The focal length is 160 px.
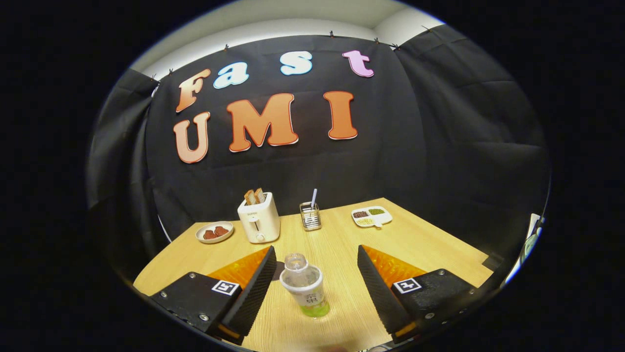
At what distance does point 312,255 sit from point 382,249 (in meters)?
0.212

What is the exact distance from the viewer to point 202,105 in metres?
0.684

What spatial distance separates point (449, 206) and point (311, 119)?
923 mm

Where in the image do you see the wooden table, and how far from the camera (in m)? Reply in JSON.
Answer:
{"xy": [431, 245], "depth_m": 0.346}

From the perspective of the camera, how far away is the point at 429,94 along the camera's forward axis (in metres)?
0.639

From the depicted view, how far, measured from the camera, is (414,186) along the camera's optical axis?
824mm

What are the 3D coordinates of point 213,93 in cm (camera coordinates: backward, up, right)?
(-68.0, 55.6, -57.2)

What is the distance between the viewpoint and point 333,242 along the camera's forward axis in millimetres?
487

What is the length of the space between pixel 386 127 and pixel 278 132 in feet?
1.856

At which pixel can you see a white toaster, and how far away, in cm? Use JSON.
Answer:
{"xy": [259, 220], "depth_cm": 49.5}

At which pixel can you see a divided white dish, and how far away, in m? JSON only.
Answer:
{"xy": [371, 216], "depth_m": 0.596}

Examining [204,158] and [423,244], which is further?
[204,158]

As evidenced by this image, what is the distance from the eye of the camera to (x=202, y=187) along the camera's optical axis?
0.768 meters

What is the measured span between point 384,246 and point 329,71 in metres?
0.972

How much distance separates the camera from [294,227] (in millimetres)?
639

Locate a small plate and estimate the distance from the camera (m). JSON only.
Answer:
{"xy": [214, 232], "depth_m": 0.572}

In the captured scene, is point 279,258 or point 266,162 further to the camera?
point 266,162

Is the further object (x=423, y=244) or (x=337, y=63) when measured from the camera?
(x=337, y=63)

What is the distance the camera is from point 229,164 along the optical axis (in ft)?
2.465

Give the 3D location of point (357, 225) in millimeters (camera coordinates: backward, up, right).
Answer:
(-588, -222, 178)

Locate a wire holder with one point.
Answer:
[310,216]

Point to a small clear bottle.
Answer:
(305,286)

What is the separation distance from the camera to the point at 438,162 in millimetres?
705
